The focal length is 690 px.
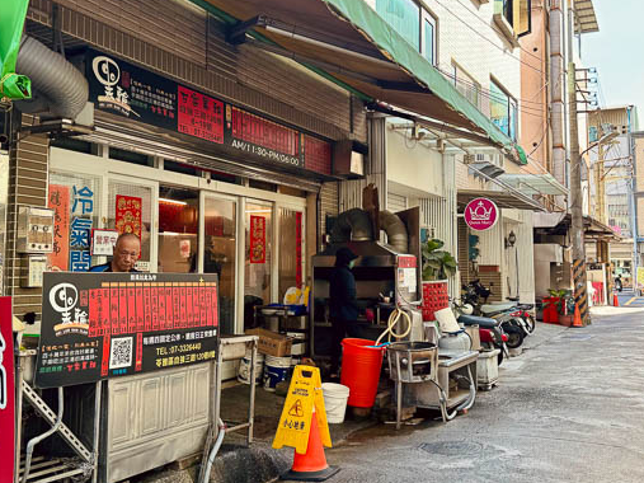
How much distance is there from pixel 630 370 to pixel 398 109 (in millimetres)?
6439

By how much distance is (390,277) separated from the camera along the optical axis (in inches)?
425

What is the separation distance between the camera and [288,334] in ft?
34.6

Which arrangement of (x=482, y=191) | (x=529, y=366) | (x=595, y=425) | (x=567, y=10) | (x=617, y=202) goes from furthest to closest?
(x=617, y=202)
(x=567, y=10)
(x=482, y=191)
(x=529, y=366)
(x=595, y=425)

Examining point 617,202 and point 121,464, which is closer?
point 121,464

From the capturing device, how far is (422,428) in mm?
8198

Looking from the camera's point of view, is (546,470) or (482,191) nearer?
(546,470)

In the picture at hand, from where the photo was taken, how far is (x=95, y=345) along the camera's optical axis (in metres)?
4.54

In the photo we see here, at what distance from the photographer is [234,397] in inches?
341

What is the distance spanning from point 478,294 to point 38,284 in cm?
1421

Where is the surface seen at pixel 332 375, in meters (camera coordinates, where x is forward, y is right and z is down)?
(9.98, 0.14, 1.91)

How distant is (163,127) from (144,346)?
133 inches

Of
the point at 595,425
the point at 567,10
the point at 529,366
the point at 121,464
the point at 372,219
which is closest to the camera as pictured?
the point at 121,464

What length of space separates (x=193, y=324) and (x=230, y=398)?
3.39 m

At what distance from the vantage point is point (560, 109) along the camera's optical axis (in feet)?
89.0

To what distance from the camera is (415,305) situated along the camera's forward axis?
1093 centimetres

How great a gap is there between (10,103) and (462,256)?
16.6 meters

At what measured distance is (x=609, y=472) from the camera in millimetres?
6403

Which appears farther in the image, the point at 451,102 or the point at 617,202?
the point at 617,202

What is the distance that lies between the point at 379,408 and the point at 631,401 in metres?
3.81

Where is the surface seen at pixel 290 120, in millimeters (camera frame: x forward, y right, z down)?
(9848, -456, -1742)

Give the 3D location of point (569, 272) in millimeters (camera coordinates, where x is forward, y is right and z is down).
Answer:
(26411, 9394, 1164)

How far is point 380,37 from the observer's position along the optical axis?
7.38 m
